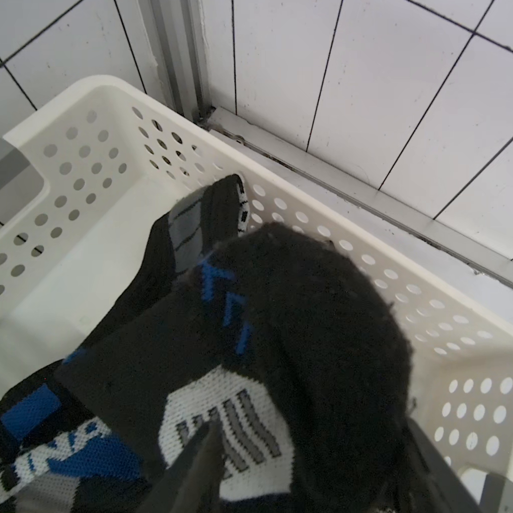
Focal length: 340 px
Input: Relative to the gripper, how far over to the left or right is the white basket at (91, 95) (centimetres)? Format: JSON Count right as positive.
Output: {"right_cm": -12.1}
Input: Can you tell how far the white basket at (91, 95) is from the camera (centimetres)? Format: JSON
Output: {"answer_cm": 20.0}
